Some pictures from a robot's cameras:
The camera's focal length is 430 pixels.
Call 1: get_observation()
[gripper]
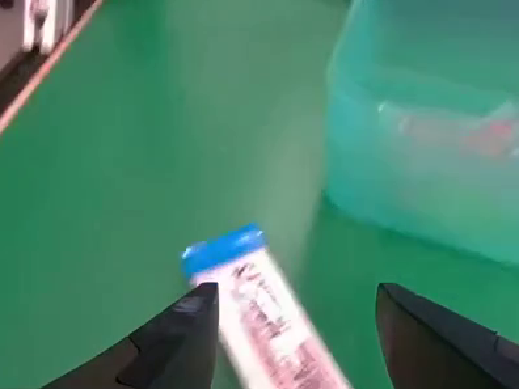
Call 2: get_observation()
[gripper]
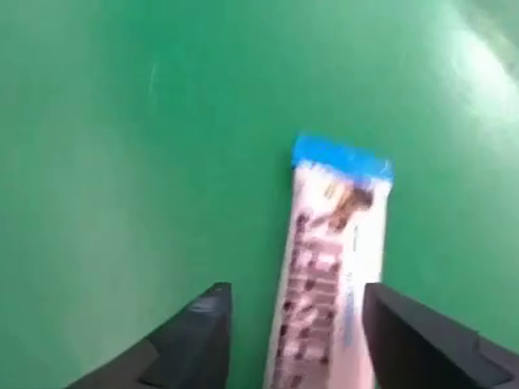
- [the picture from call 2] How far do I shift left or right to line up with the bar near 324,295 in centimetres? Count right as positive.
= 0.5
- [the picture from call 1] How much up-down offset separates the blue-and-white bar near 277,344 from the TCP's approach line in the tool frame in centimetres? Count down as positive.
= 2.8
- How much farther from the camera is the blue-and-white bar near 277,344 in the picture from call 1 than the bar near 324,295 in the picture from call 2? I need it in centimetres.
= 2.1
